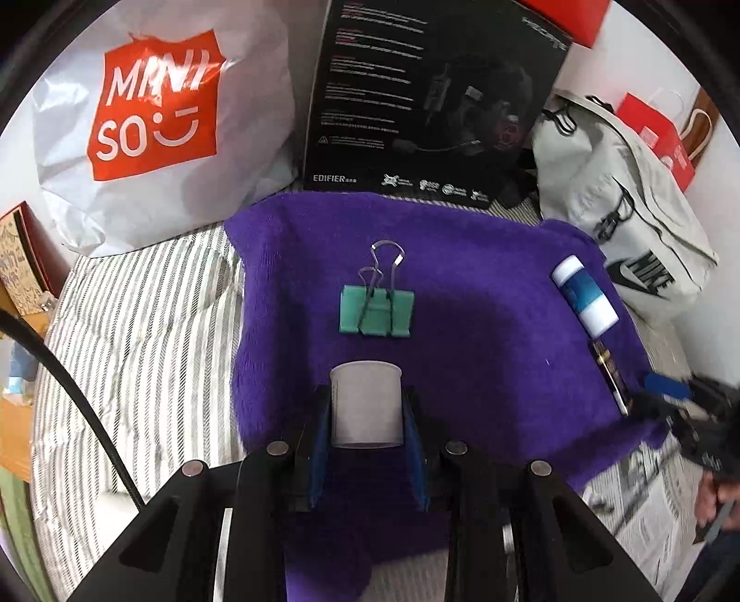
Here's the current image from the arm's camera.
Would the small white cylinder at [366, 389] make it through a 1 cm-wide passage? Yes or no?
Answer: No
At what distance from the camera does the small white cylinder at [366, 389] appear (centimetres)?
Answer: Depth: 10.6 cm.
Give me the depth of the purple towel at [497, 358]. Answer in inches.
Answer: Its depth is about 6.9 in.
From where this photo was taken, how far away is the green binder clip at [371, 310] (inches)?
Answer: It's about 6.3 in away.
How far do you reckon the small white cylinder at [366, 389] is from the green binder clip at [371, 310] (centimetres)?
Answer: Looks like 6.2 cm.
